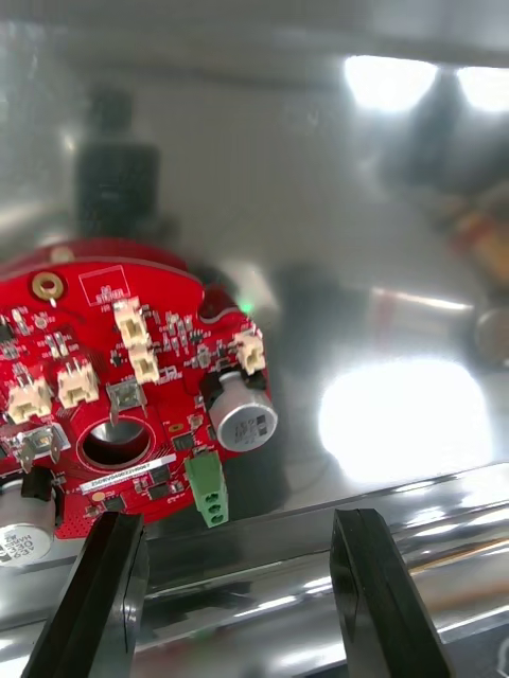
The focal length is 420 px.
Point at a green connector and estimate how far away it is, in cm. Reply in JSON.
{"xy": [207, 483], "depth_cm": 11.9}
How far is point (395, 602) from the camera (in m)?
0.07
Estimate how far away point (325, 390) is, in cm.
14.1
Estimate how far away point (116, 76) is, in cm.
9.3
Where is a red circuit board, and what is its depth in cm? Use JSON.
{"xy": [179, 319], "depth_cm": 10.2}
